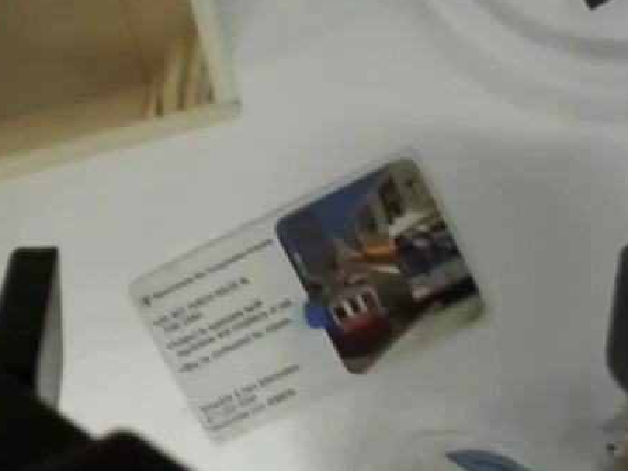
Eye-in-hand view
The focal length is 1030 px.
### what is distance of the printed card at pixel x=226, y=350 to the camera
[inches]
About 11.2 in.

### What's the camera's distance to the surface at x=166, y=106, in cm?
About 20.8 cm.

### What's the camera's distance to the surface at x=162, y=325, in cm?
About 28.0 cm.

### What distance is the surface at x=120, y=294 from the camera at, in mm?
About 276 mm.

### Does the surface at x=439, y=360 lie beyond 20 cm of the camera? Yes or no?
Yes.

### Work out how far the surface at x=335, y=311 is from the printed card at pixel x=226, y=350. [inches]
About 1.2 in.

